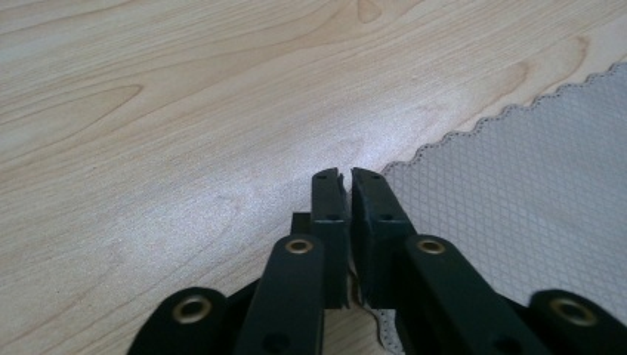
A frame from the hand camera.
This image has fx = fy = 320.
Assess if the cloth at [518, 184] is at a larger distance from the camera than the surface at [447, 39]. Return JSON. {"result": false}
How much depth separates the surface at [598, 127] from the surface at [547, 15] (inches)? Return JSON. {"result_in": 0.8}
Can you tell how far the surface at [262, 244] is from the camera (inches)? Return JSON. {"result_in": 4.3}
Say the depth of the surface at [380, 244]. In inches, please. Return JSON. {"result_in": 2.9}
